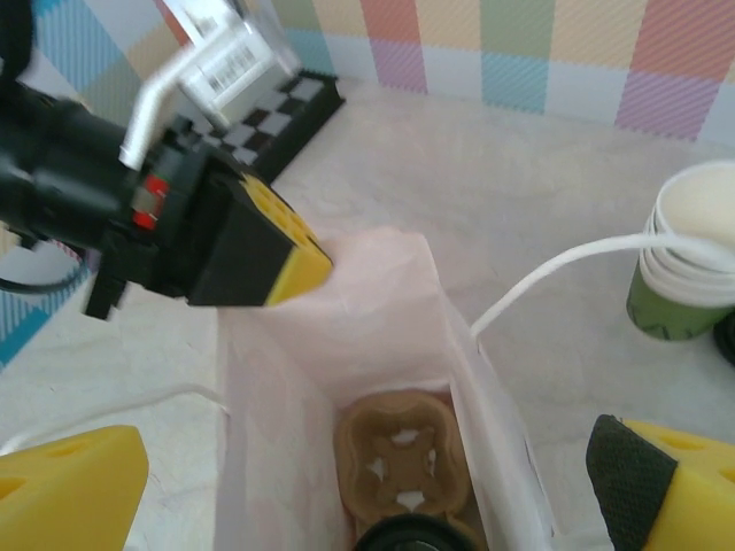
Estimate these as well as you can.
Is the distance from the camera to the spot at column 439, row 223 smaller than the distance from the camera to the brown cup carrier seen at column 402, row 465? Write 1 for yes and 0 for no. 0
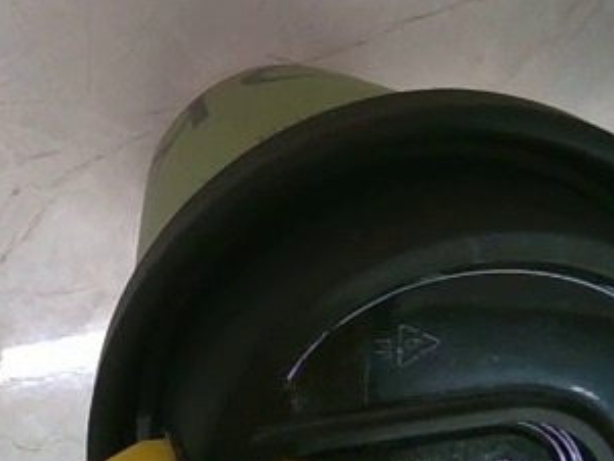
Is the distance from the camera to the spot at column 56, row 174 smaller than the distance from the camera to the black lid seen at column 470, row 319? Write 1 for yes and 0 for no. 0
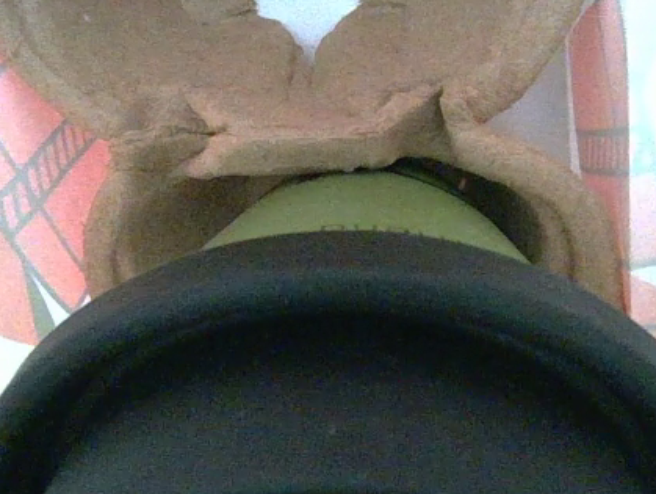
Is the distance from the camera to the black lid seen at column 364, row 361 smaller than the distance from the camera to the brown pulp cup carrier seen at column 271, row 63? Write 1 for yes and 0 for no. 1
